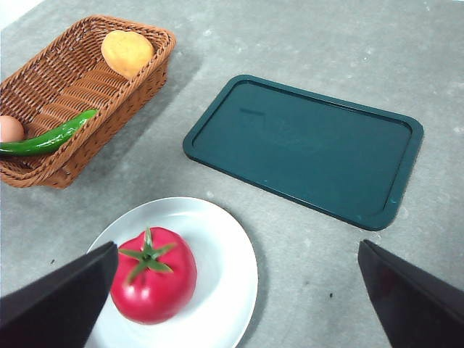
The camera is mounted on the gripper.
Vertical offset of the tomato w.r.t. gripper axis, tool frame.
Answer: The up/down move of the end effector in its own frame that lines it up with the tomato is 10.9 cm down.
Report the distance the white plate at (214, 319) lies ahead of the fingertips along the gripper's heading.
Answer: Looking down the gripper's axis, the fingertips are behind the white plate by 13.2 cm.
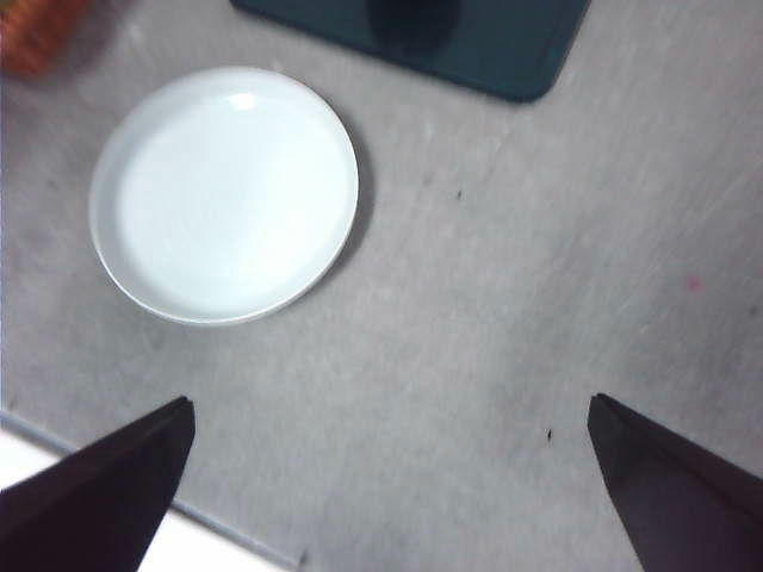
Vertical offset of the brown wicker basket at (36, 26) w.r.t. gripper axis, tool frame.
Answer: The up/down move of the end effector in its own frame that lines it up with the brown wicker basket is 10.6 cm up.
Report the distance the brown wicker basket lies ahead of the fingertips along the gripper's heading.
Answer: Looking down the gripper's axis, the fingertips are behind the brown wicker basket by 32.9 cm.
